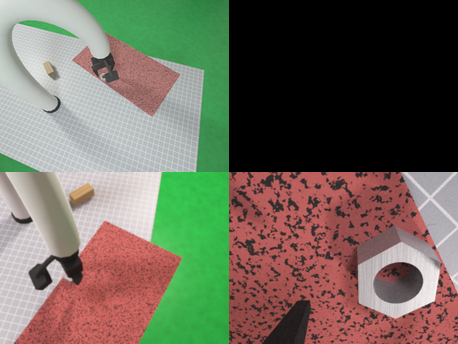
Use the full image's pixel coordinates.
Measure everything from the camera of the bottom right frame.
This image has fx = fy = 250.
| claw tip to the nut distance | 0.026 metres |
